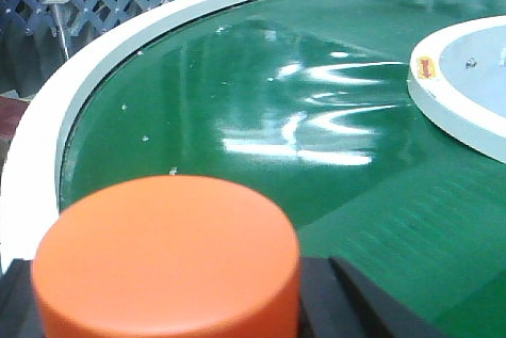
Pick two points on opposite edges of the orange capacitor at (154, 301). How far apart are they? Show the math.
True span ≈ 4.3 cm
Opposite edges: (36, 301), (298, 301)
Span in pixels = 298 - 36 = 262 px
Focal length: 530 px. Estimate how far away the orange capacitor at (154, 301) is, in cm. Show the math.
Distance = focal length × true span / span in pixels = 530 × 4.3 / 262 = 8.7 cm
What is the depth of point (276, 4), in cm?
122.6
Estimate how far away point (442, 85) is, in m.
0.714
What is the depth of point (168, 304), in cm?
7.9
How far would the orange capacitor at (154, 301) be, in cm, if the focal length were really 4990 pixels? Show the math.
Distance = focal length × true span / span in pixels = 4990 × 4.3 / 262 = 81.9 cm
